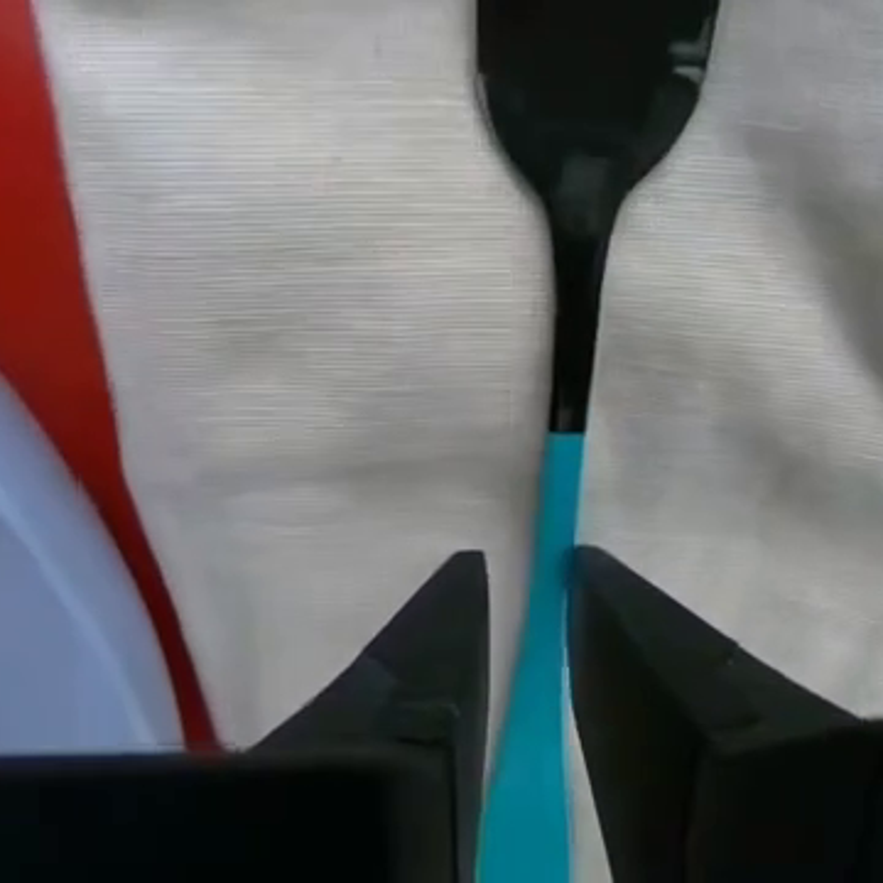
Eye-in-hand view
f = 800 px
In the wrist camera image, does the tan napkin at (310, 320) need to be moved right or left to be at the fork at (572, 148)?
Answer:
right
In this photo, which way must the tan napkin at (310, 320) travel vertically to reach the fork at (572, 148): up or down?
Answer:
up
